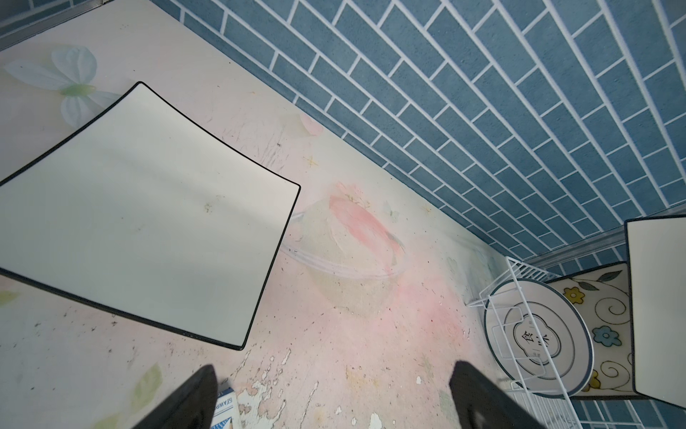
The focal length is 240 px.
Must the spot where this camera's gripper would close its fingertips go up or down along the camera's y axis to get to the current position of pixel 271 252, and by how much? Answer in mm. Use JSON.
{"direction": "up", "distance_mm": 30}

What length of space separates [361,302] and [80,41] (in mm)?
468

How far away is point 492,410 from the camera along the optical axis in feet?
0.232

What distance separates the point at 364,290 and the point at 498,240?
24.34 inches

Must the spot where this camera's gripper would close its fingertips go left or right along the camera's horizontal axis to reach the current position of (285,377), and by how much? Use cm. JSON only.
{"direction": "left", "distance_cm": 5.0}

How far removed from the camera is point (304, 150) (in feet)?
1.413

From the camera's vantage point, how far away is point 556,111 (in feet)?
1.500

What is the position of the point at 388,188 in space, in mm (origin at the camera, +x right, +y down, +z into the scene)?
(123, -94, 537)

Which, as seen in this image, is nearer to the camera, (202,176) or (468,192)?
(202,176)

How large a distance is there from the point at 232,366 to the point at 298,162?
294 millimetres

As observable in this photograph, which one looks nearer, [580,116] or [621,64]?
[621,64]

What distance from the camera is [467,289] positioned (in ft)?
1.782

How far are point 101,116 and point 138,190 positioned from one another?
84mm

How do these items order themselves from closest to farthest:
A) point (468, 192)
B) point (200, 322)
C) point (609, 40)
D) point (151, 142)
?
1. point (200, 322)
2. point (151, 142)
3. point (609, 40)
4. point (468, 192)

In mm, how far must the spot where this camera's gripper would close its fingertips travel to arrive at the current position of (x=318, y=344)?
210

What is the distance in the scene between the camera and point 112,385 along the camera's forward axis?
0.184 metres

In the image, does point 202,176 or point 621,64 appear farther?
point 621,64

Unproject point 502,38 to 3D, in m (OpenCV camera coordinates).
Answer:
(0.271, -0.294, 0.386)

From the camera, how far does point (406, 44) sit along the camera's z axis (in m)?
0.405

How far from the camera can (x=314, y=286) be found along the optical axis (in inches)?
12.70

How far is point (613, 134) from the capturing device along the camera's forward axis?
1.568 feet

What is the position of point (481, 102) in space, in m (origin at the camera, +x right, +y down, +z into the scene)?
(0.282, -0.235, 0.460)

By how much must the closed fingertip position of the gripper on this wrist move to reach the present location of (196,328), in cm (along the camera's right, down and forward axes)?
(-12.9, 3.2, 13.5)

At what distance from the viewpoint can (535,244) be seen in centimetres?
75.3

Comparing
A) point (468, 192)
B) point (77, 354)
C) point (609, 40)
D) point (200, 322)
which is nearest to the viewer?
point (77, 354)

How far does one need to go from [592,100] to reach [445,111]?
25.0 cm

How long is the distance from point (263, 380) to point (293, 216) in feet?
0.642
